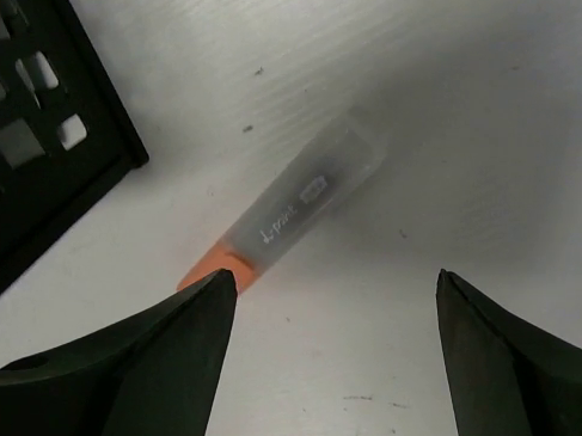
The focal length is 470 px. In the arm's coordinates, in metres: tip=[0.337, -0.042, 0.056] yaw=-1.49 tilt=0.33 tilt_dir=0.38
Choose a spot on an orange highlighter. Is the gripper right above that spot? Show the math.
Orange highlighter: pixel (348, 151)
Spot straight below the gripper: (352, 207)
Error right in the image: about -0.001 m
Error up in the image: about 0.029 m
Image right, in the arm's axes = (cos(yaw), sin(yaw)) = (cos(-1.49), sin(-1.49)) = (0.081, -0.997)
Image up, in the arm's axes = (-sin(yaw), cos(yaw)) = (0.997, 0.081)
Move = error right * image right + error up * image up = -0.001 * (0.081, -0.997) + 0.029 * (0.997, 0.081) = (0.029, 0.003) m
New position = tip + move = (0.337, -0.042) + (0.029, 0.003) = (0.366, -0.039) m
Length of the move = sqrt(0.029^2 + 0.003^2) = 0.029 m
Lined up (within 0.02 m)? 0.029 >= 0.02, so no
